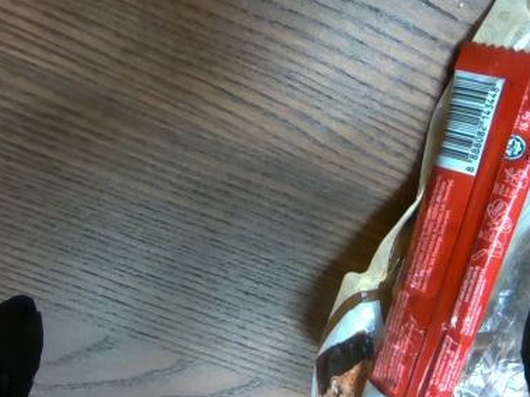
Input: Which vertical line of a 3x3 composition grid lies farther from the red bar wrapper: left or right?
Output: left
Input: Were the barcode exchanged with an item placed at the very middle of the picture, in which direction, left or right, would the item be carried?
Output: right
